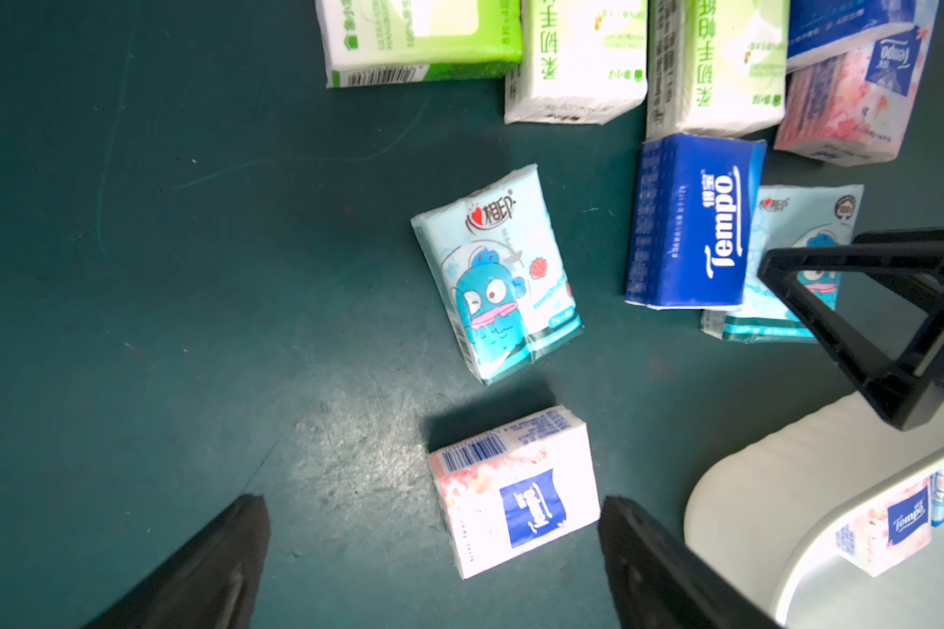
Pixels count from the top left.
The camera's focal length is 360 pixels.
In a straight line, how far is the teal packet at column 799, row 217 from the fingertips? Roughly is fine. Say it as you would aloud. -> twenty-two centimetres
